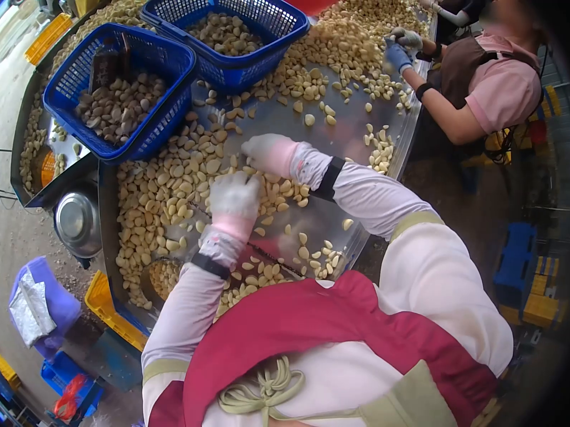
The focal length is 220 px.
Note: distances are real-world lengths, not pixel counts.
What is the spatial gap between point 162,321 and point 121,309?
22.4 cm

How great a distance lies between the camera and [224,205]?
35.5 cm

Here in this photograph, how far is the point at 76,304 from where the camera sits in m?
0.793

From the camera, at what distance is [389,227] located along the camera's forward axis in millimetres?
313

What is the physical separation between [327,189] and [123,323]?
78.8 centimetres

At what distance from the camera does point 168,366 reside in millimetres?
203

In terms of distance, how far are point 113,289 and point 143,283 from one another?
0.102 metres

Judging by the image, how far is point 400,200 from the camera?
11.52 inches

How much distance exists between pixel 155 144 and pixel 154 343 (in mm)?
346

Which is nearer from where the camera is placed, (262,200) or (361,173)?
(361,173)

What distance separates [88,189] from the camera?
364mm

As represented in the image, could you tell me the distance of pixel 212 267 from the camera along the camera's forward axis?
321mm

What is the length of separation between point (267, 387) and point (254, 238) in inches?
17.94

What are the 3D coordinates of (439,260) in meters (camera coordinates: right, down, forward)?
(0.185, 0.055, 0.207)

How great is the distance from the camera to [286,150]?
367 mm

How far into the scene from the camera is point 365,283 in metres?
0.234

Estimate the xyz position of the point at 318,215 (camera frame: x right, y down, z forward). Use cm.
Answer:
(9.7, 0.6, 62.5)

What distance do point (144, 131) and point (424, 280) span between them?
418mm

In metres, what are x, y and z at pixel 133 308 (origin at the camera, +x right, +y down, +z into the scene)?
(-0.350, 0.229, 0.387)
